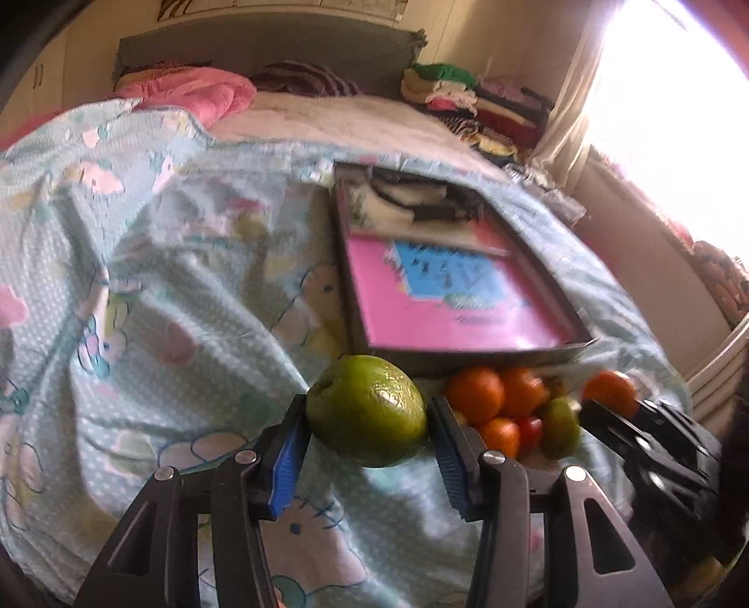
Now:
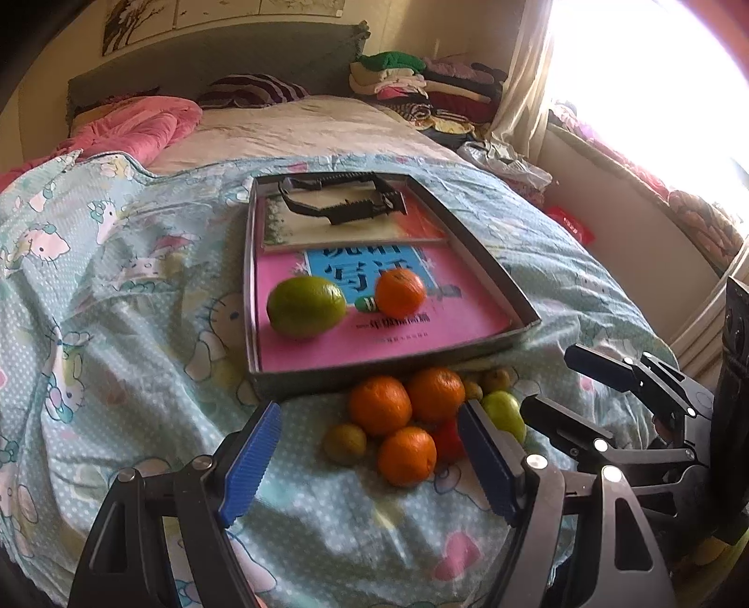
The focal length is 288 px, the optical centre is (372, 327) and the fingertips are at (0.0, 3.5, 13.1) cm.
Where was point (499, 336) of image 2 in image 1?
[564, 348]
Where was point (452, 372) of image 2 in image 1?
[531, 374]
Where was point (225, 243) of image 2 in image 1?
[311, 216]
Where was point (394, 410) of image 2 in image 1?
[493, 400]
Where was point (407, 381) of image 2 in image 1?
[500, 375]
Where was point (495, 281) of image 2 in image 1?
[557, 300]
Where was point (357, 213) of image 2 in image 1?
[441, 215]
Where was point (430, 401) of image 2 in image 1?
[516, 398]
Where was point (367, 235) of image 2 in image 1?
[447, 237]
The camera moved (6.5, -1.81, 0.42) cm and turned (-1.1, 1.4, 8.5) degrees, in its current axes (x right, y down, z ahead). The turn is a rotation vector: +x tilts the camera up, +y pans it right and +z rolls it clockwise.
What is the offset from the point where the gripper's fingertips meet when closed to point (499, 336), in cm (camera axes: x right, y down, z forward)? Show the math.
Match in image 1: (564, 348)
Lens distortion: too large to triangulate
Estimated depth ≈ 19.8 cm
Right of the camera ≈ 9.4 cm
Down from the camera ≈ 0.7 cm
Offset = (right, down, depth) - fingertips = (9.4, 0.7, 19.8) - (0.0, 3.5, 13.1) = (9.4, -2.8, 6.7) cm
Would closing now pinch that exact spot? no
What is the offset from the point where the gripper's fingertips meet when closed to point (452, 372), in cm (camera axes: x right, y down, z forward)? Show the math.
Match in image 1: (531, 374)
Lens distortion: too large to triangulate
Estimated depth ≈ 19.1 cm
Right of the camera ≈ 5.5 cm
Down from the camera ≈ 3.2 cm
Offset = (right, down, depth) - fingertips = (5.5, 3.2, 19.1) - (0.0, 3.5, 13.1) = (5.5, -0.3, 6.0) cm
Would closing now pinch that exact spot? no
